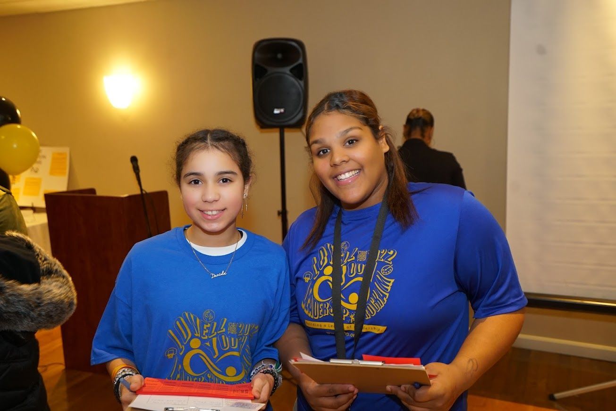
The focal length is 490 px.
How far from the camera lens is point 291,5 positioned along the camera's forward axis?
4.75 meters

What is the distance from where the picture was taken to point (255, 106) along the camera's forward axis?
4.23 m

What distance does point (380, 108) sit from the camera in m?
4.57

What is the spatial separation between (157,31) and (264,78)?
6.25ft

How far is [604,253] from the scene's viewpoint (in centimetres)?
334

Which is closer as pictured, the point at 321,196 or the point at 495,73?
the point at 321,196

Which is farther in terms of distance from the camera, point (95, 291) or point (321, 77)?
point (321, 77)

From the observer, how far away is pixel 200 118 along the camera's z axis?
532 centimetres

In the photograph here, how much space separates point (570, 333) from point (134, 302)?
3.86 meters

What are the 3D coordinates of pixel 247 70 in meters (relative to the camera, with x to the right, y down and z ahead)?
(-0.62, -1.39, 5.06)

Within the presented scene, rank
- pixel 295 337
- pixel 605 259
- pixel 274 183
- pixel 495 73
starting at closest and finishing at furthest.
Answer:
pixel 295 337 → pixel 605 259 → pixel 495 73 → pixel 274 183

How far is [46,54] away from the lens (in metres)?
5.98

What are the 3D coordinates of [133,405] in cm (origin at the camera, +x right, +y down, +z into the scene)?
(-42, 48, 117)

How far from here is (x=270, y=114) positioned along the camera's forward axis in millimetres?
4219

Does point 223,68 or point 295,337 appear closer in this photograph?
point 295,337

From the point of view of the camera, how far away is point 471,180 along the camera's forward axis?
14.1 ft

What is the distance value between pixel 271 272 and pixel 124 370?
50cm

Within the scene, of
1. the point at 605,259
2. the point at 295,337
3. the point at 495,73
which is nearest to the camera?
the point at 295,337

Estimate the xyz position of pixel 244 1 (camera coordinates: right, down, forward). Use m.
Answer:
(-0.64, -2.06, 4.95)

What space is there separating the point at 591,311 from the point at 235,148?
2862 mm

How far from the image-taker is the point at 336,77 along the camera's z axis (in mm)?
4691

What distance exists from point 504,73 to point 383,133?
2977 mm

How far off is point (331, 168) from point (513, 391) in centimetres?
282
